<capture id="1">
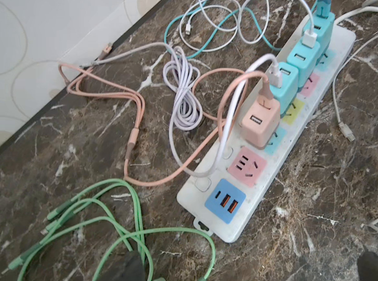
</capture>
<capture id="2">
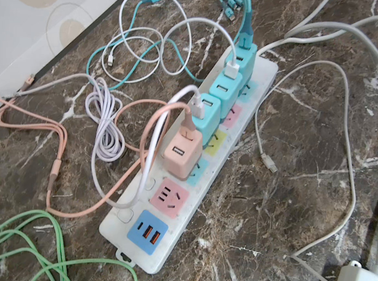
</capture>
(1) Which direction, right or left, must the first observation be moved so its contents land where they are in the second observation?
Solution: left
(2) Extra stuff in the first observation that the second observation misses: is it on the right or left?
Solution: left
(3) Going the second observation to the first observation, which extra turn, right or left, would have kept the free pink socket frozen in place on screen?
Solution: right
